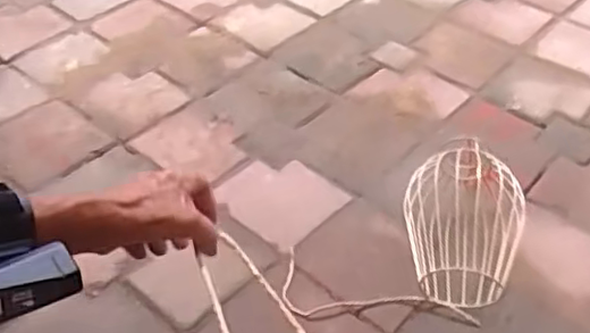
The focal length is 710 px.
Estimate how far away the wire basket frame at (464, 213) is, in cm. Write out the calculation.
Edge pixels: (466, 139), (466, 309)
Real size ≈ 26.4 cm
Size in pixels = 309 − 139 = 170 px
Depth = focal length × real size / size in pixels = 710 × 26.4 / 170 = 110.3 cm
